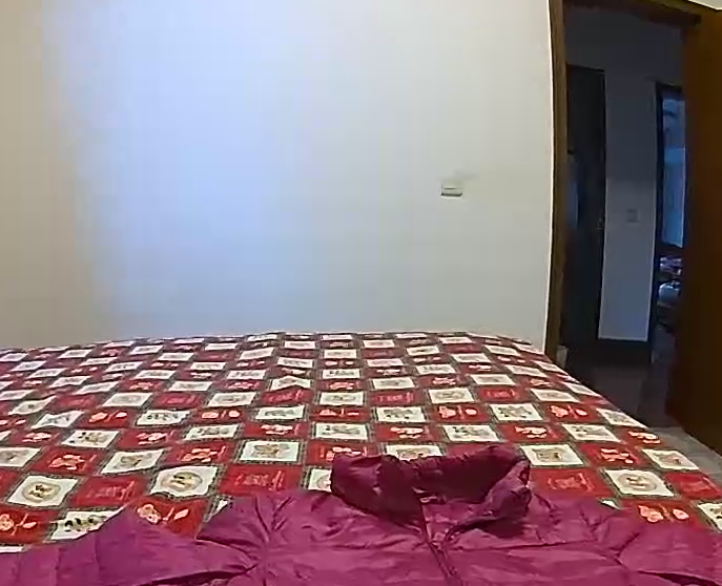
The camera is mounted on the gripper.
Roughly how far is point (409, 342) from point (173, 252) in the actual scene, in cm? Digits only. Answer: 122.5
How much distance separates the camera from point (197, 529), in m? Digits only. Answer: 0.629
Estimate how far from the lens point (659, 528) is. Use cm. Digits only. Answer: 59.0
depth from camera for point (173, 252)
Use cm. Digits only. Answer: 246.3
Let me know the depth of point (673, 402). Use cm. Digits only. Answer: 297.3
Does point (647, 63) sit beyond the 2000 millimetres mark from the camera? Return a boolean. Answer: True
